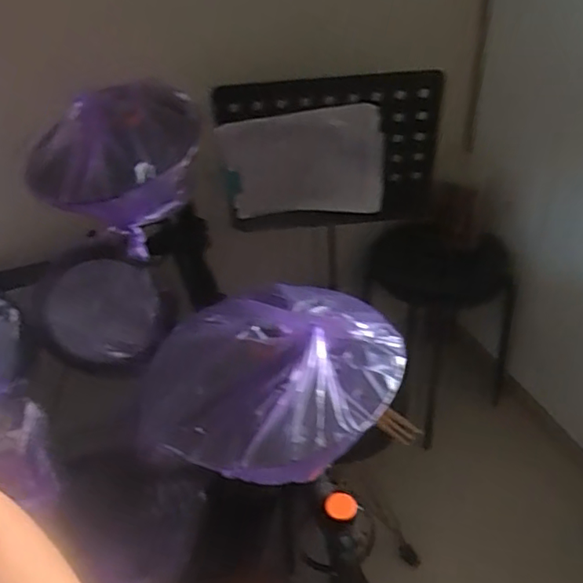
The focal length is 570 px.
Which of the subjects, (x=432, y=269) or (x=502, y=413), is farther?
(x=502, y=413)

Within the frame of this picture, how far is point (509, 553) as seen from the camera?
4.538 ft

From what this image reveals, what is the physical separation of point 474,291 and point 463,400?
1.456 ft

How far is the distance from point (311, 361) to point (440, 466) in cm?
106.6

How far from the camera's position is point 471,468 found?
148.1 cm

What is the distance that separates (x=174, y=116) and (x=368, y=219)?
1.656 feet

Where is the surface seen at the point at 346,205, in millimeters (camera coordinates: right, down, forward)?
(113, -175, 1176)

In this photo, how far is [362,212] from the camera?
3.836ft

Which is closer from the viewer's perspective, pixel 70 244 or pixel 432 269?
pixel 70 244

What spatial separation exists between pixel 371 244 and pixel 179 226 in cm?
38.7

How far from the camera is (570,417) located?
4.522ft

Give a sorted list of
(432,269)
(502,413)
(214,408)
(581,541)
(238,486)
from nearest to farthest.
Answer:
(214,408) < (238,486) < (432,269) < (581,541) < (502,413)

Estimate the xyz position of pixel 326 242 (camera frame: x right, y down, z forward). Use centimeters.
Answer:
(7.1, -9.9, 117.0)

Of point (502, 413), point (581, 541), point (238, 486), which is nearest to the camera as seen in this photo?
point (238, 486)

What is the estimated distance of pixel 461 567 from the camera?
4.654ft

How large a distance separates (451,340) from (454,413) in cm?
19.7

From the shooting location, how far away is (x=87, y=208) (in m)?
0.763

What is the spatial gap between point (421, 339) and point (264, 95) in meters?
0.833

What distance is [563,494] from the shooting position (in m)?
1.361

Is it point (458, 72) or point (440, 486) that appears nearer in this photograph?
point (458, 72)

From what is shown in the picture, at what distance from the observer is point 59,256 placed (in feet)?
3.487

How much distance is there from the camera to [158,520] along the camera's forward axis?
997 millimetres

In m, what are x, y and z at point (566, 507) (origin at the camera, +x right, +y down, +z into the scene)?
(0.661, 0.517, 1.352)
